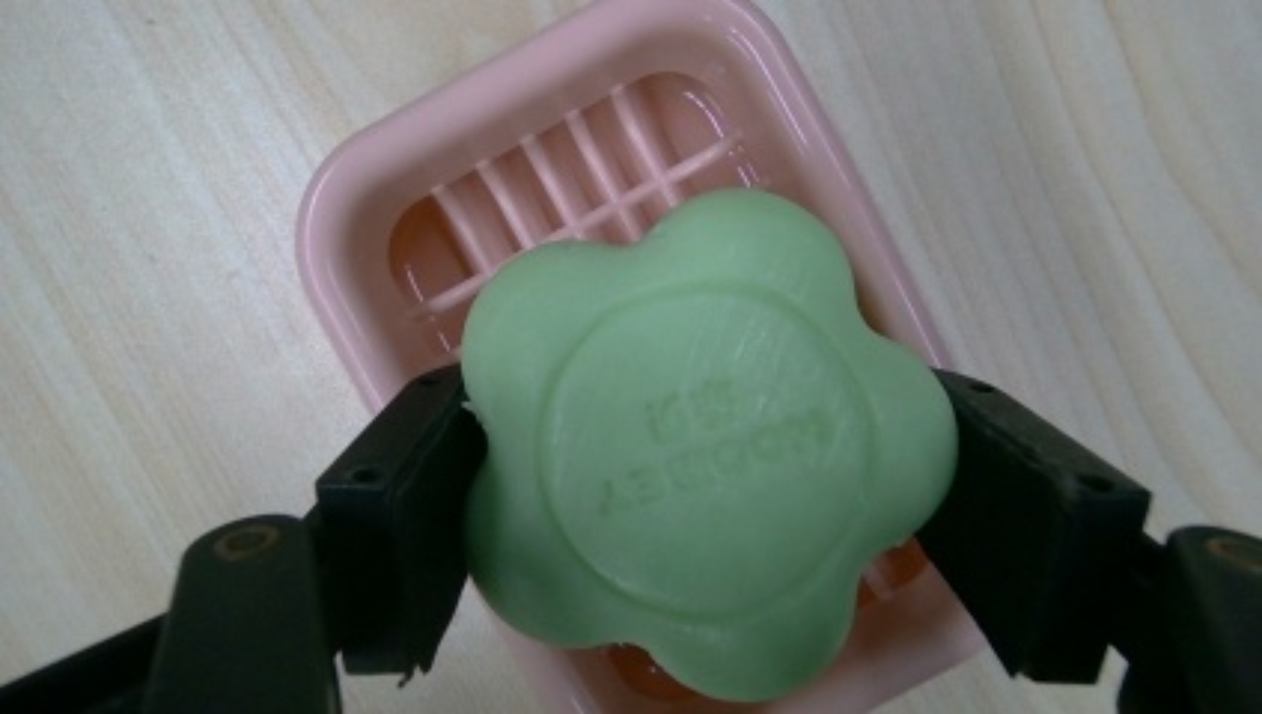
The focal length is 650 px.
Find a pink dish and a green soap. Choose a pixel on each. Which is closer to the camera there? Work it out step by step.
Pink dish: at (650, 108), depth ≈ 11.0 cm
Green soap: at (721, 429), depth ≈ 6.8 cm
Comparison: 6.8 < 11.0
Closer: green soap
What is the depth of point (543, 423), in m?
0.069
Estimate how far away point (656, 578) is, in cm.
6.9
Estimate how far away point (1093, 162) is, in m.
0.134
